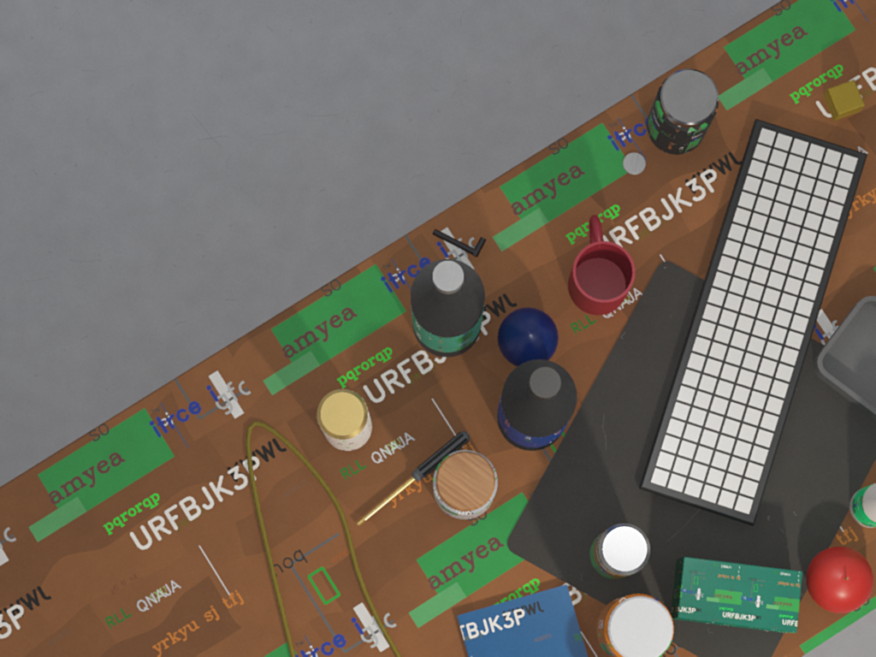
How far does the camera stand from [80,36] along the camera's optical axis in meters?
2.997

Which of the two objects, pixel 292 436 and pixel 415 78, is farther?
pixel 415 78

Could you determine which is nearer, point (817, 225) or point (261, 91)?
point (817, 225)

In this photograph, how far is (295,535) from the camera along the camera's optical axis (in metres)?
2.281

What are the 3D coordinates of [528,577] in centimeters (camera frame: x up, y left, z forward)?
(-27.1, -9.8, 227.4)

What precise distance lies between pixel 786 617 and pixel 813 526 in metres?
0.130

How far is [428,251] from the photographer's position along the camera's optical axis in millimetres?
2328

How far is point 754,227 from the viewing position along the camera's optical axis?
2.313 meters

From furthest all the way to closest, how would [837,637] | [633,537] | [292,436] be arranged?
[837,637] > [292,436] > [633,537]

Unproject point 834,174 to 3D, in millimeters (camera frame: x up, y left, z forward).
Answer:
(170, -440, 2322)

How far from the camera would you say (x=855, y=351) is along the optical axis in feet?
7.566

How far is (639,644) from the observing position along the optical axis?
6.987 ft

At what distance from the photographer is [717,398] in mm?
2284

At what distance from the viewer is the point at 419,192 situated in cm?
296.2

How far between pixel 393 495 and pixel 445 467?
0.383 ft

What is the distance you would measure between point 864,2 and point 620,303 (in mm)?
451

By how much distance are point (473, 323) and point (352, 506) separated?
0.279m

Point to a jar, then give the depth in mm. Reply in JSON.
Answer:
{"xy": [464, 484], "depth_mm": 2179}
